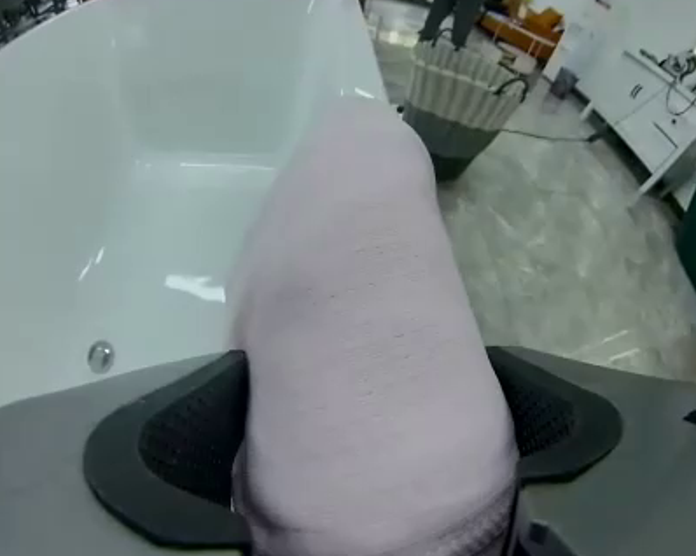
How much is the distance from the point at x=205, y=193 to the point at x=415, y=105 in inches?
25.7 inches.
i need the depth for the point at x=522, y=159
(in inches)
43.5 inches.
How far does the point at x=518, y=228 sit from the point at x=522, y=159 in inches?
20.6 inches.
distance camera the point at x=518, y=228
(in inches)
34.8 inches.
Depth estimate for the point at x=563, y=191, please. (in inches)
41.1 inches.
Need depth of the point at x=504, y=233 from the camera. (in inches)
34.0 inches.
